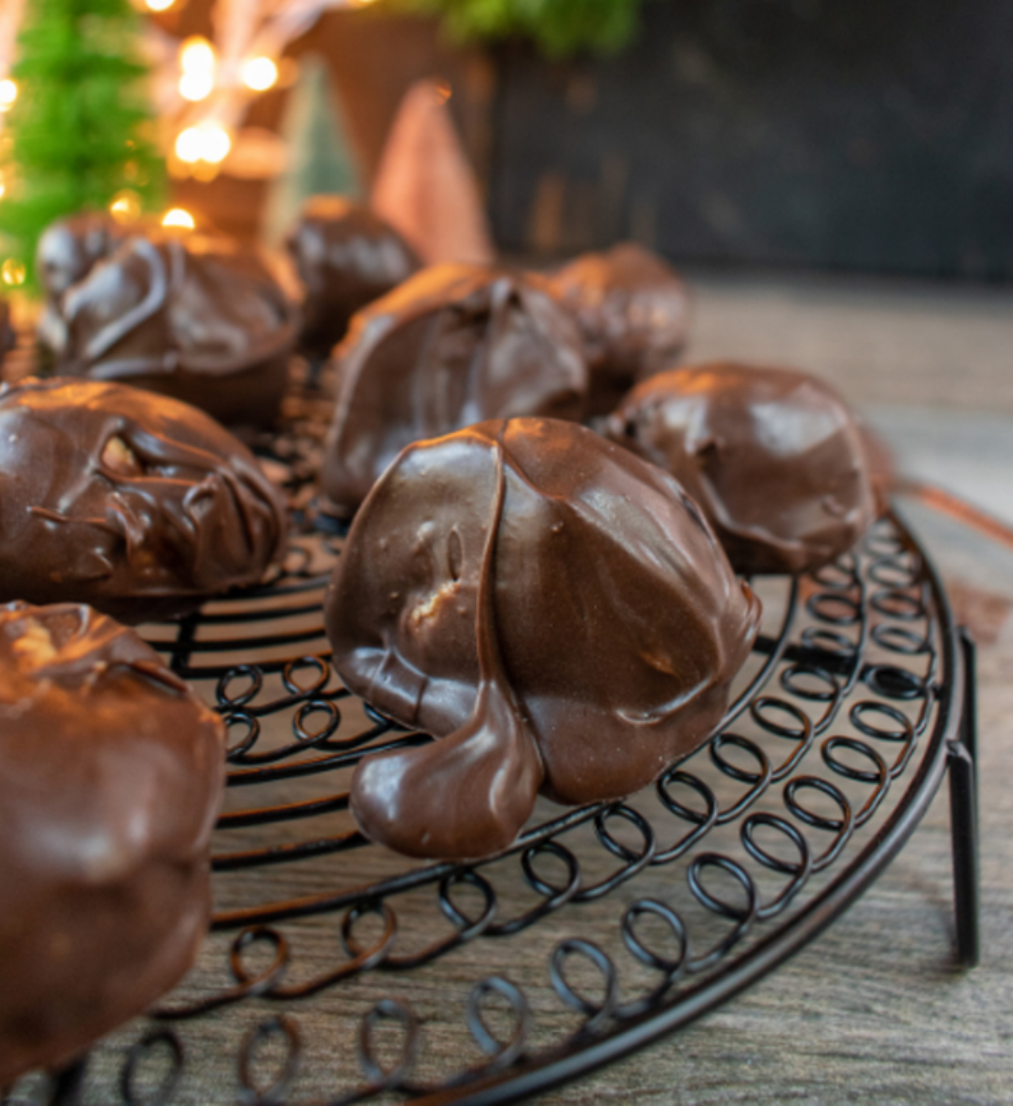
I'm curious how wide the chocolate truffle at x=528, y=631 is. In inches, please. Roughly 1.7 inches
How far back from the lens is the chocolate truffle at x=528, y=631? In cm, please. Roughly 15.8 centimetres
